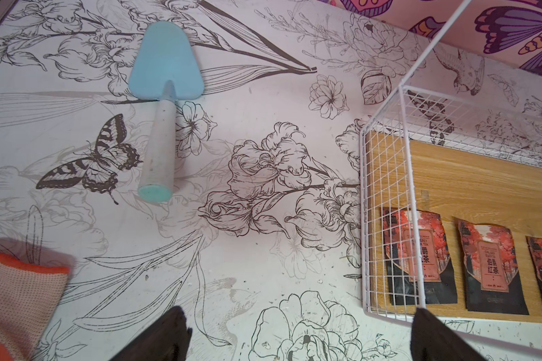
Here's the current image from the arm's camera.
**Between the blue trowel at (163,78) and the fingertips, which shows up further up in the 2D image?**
the blue trowel at (163,78)

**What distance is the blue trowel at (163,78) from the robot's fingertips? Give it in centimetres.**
about 26.8 centimetres

